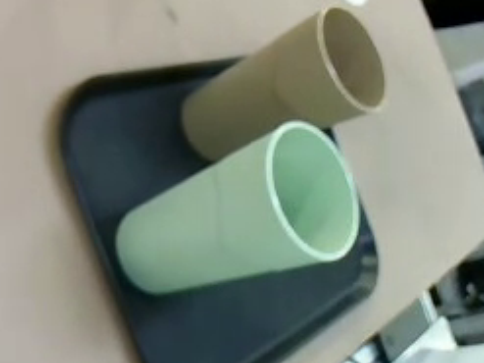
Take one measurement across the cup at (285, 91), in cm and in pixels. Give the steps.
Physical span ≈ 17.0 cm
Opposite edges: (189, 140), (375, 47)
Span in pixels = sqrt((375 - 189)^2 + (140 - 47)^2) = 208 px
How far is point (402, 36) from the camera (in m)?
0.977
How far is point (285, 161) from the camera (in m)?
0.465
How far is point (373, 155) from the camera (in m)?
0.821
